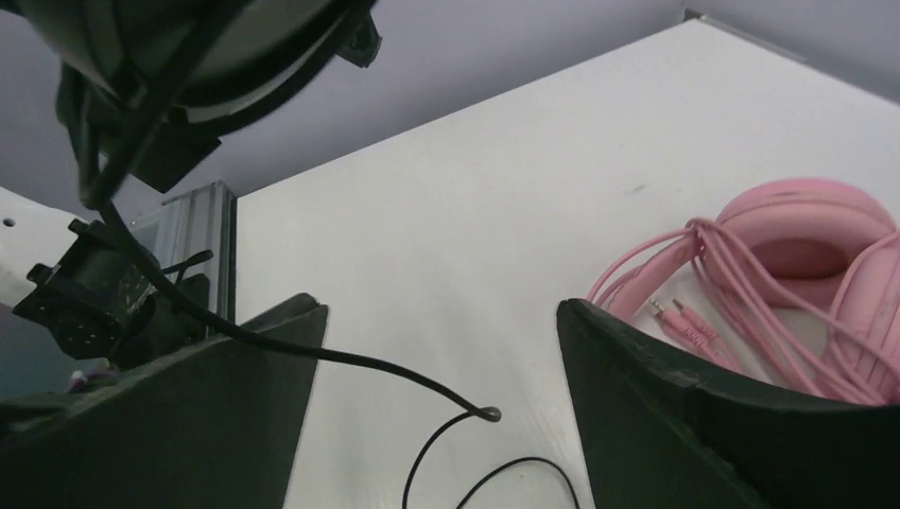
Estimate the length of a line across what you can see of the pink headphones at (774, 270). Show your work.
Actual size ≈ 11.7 cm
Edge pixels: (746, 342), (811, 179)
Apparent size = sqrt((811 - 746)^2 + (342 - 179)^2) = 175 px
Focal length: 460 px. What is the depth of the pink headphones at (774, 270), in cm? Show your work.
Depth = focal length * actual size / apparent size = 460 * 11.7 / 175 = 30.8 cm
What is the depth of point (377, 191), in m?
0.556
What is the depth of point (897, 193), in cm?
38.2
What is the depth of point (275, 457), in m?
0.116
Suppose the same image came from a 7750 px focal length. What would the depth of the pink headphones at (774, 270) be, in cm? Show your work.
Depth = focal length * actual size / apparent size = 7750 * 11.7 / 175 = 518.1 cm
